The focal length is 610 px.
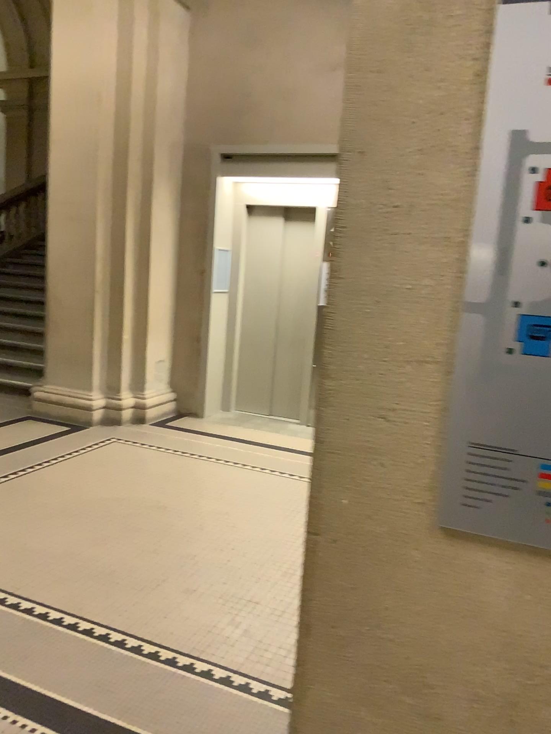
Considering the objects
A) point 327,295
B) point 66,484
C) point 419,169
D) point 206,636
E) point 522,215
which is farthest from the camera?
point 66,484

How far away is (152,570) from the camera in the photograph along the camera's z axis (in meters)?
3.06

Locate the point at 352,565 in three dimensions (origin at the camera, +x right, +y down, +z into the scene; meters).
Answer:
(0.13, 0.33, 0.98)

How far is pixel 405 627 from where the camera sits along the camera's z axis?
0.96 m

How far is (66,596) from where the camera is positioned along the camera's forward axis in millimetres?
2758

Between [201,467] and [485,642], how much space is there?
3885 millimetres

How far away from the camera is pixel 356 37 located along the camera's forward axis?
891 millimetres

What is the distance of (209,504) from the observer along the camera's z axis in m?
3.96

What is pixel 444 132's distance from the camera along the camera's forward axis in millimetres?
855

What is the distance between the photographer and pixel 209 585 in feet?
9.69

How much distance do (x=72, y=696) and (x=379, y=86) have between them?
86.0 inches

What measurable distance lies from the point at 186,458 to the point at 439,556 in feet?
13.4

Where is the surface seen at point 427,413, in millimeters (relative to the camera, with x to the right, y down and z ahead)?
(227, 80, 904)

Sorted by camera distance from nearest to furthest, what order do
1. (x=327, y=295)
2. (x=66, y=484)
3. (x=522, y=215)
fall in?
(x=522, y=215), (x=327, y=295), (x=66, y=484)

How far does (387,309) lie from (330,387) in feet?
0.49

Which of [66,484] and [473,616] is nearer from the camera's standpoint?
[473,616]

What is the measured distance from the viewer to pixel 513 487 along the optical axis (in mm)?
863

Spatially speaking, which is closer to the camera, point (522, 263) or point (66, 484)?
point (522, 263)

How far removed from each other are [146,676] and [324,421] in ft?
5.81

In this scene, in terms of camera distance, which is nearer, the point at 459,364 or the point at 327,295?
the point at 459,364

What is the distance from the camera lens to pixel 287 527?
3668mm

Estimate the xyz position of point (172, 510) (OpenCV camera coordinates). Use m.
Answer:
(-0.64, 0.95, 3.82)

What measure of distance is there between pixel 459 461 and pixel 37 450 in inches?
175
